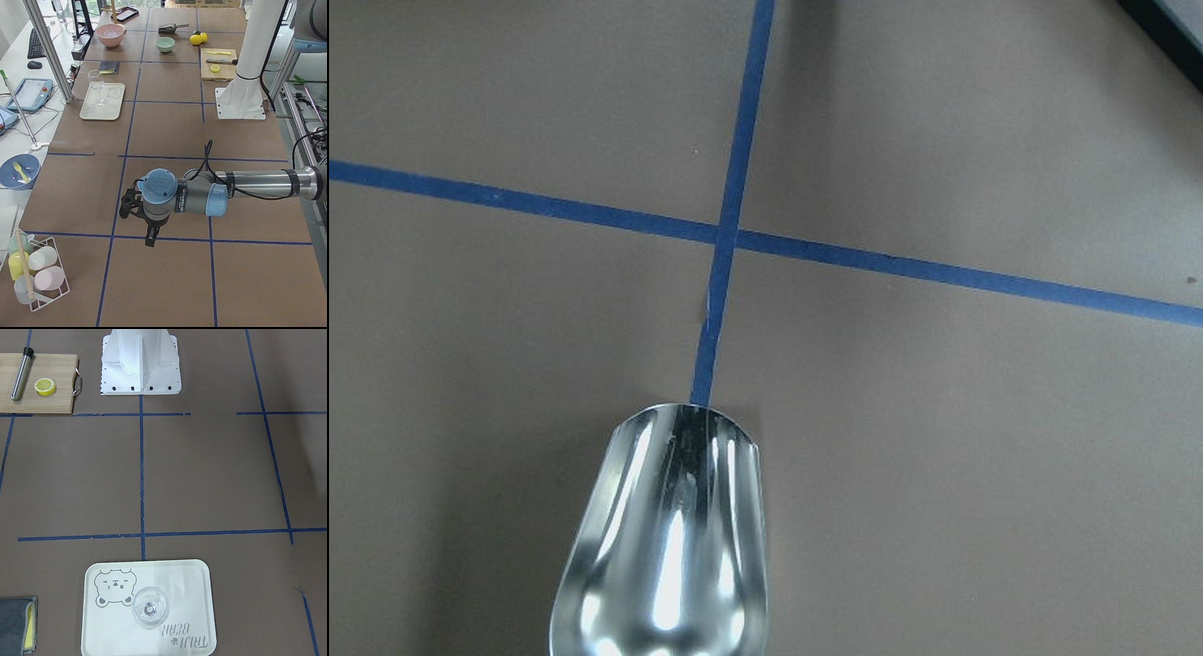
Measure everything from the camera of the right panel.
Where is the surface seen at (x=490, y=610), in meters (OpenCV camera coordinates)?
(-0.138, 0.142, 0.314)

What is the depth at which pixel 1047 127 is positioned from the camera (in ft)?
1.14

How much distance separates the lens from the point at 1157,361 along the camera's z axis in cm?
34.9

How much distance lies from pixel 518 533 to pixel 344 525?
0.08 metres

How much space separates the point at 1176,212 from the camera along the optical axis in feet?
1.16

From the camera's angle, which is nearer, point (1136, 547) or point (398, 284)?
point (398, 284)

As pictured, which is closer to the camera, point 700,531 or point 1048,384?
point 700,531

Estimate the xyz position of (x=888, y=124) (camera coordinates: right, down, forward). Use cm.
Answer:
(6.5, -10.8, 33.9)

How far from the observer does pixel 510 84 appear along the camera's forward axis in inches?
12.70

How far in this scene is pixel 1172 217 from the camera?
35.2cm

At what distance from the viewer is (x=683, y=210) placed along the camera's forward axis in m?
0.33

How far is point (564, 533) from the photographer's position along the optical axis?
0.32m

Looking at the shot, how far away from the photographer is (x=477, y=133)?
0.32 meters

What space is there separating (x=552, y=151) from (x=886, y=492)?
0.811ft

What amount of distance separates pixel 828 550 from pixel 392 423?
22.9 cm

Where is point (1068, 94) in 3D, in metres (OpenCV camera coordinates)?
(0.166, -0.129, 0.349)

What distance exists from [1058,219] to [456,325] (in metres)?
0.32

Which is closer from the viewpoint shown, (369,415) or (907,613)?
(369,415)

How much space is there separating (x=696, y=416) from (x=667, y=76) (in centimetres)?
17.6

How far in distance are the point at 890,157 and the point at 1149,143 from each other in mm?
148

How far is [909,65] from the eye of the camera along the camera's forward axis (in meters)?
0.34
